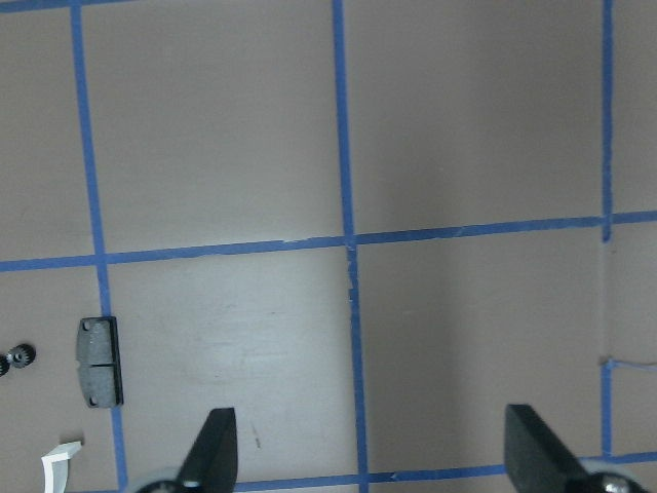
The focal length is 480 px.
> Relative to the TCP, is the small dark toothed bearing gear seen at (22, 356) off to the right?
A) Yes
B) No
B
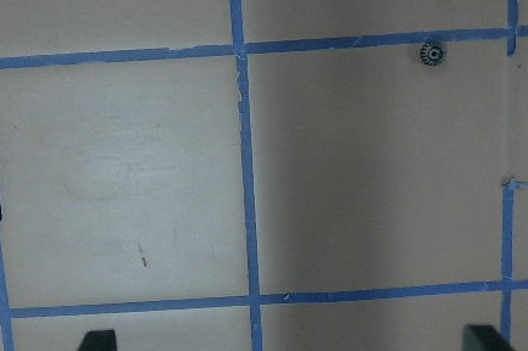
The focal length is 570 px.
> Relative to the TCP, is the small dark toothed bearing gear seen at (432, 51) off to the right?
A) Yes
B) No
A
